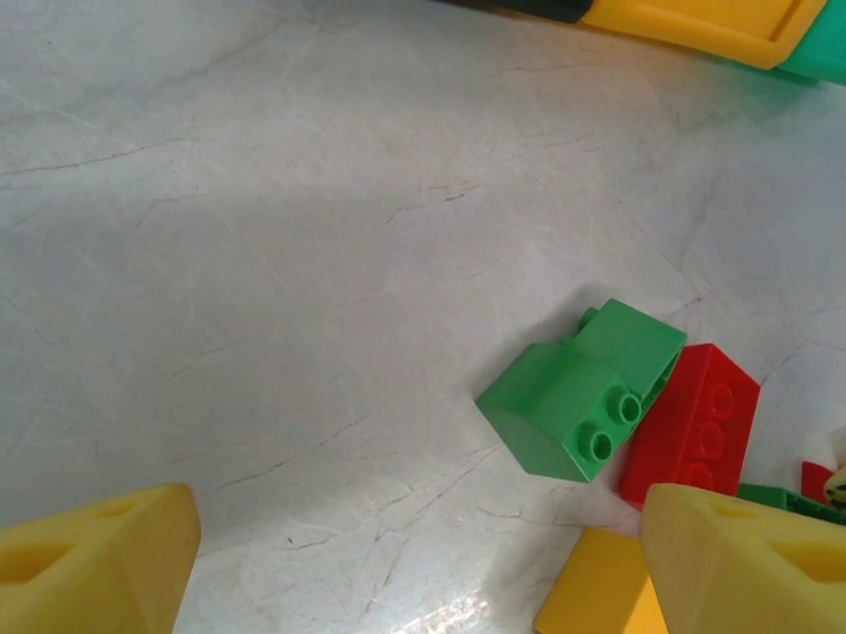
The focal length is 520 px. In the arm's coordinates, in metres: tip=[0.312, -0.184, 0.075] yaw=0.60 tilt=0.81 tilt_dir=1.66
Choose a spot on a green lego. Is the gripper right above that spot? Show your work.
Green lego: pixel (562, 410)
Going straight down, the gripper lands at: (322, 490)
Error right in the image ≈ 0.063 m
Error up in the image ≈ 0.021 m
Image right, in the arm's axes = (cos(yaw), sin(yaw)) = (cos(0.60), sin(0.60)) = (0.825, 0.565)
Image up, in the arm's axes = (-sin(yaw), cos(yaw)) = (-0.565, 0.825)
Move = error right × image right + error up × image up = 0.063 × (0.825, 0.565) + 0.021 × (-0.565, 0.825) = (0.040, 0.053) m
New position = tip + move = (0.312, -0.184) + (0.040, 0.053) = (0.352, -0.131) m
Length of the move = √(0.040² + 0.053²) = 0.066 m
Lined up (within 0.02 m)? 0.066 ≥ 0.02, so no
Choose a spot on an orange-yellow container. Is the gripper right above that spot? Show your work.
Orange-yellow container: pixel (750, 32)
Going straight down, the gripper lands at: (322, 490)
Error right in the image ≈ 0.162 m
Error up in the image ≈ 0.177 m
Image right, in the arm's axes = (cos(yaw), sin(yaw)) = (cos(0.60), sin(0.60)) = (0.825, 0.565)
Image up, in the arm's axes = (-sin(yaw), cos(yaw)) = (-0.565, 0.825)
Move = error right × image right + error up × image up = 0.162 × (0.825, 0.565) + 0.177 × (-0.565, 0.825) = (0.034, 0.238) m
New position = tip + move = (0.312, -0.184) + (0.034, 0.238) = (0.346, 0.054) m
Length of the move = √(0.034² + 0.238²) = 0.240 m
Lined up (within 0.02 m)? 0.240 ≥ 0.02, so no
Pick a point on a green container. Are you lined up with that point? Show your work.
Green container: pixel (817, 58)
Going straight down, the gripper lands at: (322, 490)
Error right in the image ≈ 0.214 m
Error up in the image ≈ 0.183 m
Image right, in the arm's axes = (cos(yaw), sin(yaw)) = (cos(0.60), sin(0.60)) = (0.825, 0.565)
Image up, in the arm's axes = (-sin(yaw), cos(yaw)) = (-0.565, 0.825)
Move = error right × image right + error up × image up = 0.214 × (0.825, 0.565) + 0.183 × (-0.565, 0.825) = (0.073, 0.272) m
New position = tip + move = (0.312, -0.184) + (0.073, 0.272) = (0.385, 0.088) m
Length of the move = √(0.073² + 0.272²) = 0.282 m
Lined up (within 0.02 m)? 0.282 ≥ 0.02, so no
